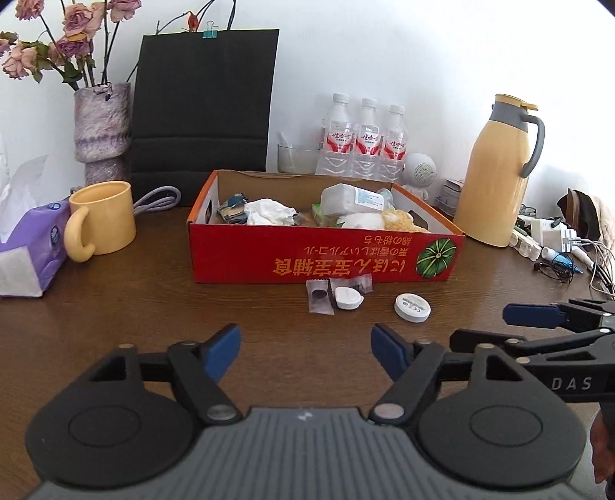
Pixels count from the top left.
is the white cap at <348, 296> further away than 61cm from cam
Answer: no
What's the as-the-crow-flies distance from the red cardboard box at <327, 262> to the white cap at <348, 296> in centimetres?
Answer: 4.5cm
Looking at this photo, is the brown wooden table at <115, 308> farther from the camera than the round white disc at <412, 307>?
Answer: no
